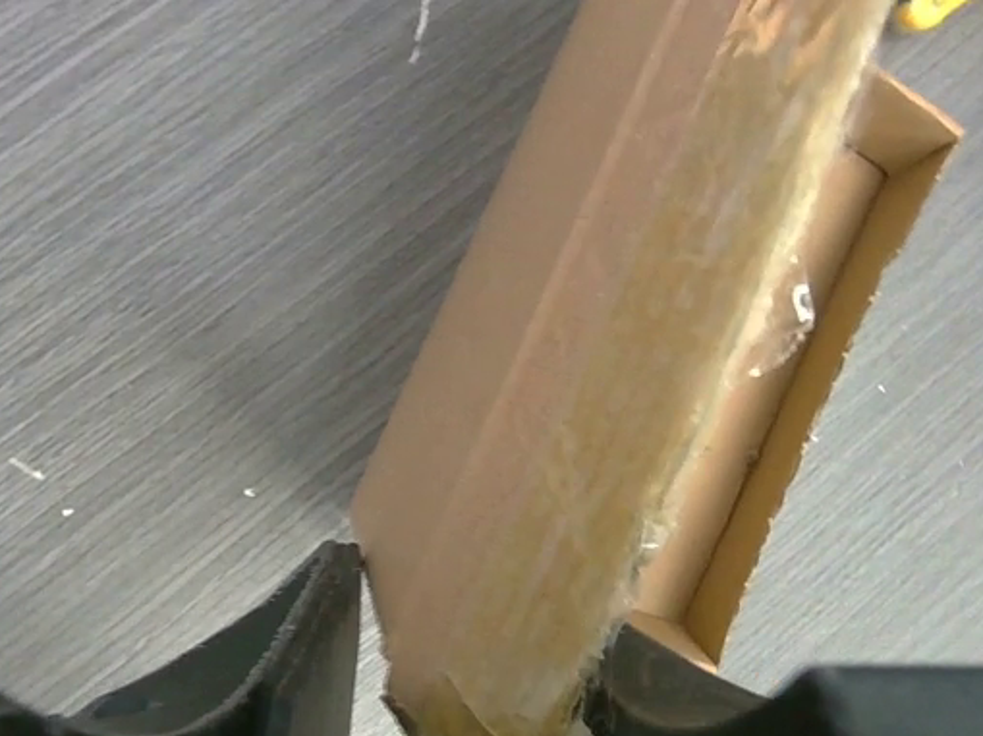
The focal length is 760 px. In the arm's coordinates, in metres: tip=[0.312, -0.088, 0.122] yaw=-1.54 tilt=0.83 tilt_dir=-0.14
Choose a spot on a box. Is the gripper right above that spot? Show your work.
Box: at (717, 174)
Where the gripper would land: (434, 560)
Gap right in the picture ≈ 0.027 m
Gap up in the picture ≈ 0.059 m
Picture right, in the arm's axes = (cos(yaw), sin(yaw)) = (cos(-1.54), sin(-1.54)) = (0.031, -1.000)
Picture up, in the arm's axes = (-sin(yaw), cos(yaw)) = (1.000, 0.031)
Move = gap right × picture right + gap up × picture up = 0.027 × (0.031, -1.000) + 0.059 × (1.000, 0.031) = (0.060, -0.025) m
New position = tip + move = (0.312, -0.088) + (0.060, -0.025) = (0.372, -0.113) m
Length of the move = √(0.060² + (-0.025)²) = 0.065 m
Lined up (within 0.02 m)? 0.065 ≥ 0.02, so no
